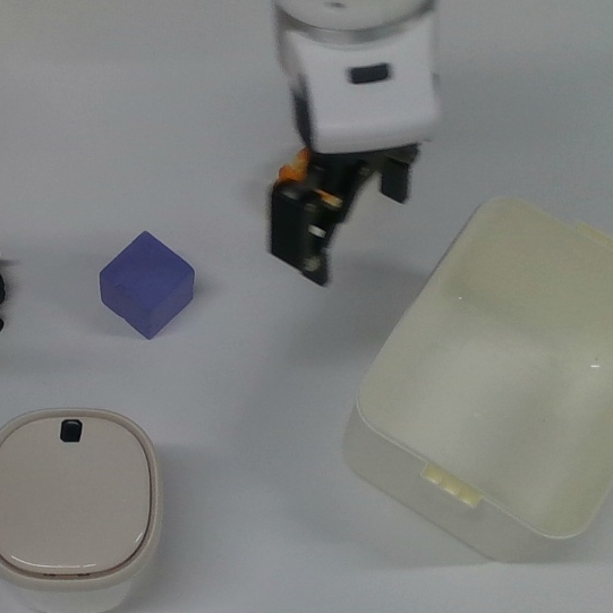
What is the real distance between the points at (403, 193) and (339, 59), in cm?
21.4
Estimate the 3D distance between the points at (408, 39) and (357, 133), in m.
0.057
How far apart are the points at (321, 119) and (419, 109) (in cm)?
4.9
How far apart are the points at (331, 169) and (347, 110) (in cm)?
10.4
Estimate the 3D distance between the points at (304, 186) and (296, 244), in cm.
3.8
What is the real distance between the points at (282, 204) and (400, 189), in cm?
13.8
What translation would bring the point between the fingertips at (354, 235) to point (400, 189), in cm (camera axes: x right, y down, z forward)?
3.3, -3.2, -0.1
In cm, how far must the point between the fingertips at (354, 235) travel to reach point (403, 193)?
4.6
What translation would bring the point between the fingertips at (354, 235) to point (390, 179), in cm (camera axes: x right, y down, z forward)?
2.5, -3.9, -0.1
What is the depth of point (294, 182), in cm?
61.8
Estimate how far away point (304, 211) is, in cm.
61.4
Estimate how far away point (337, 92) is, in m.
0.517
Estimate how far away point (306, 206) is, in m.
0.610
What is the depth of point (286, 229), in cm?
63.1
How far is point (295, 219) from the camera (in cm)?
61.7
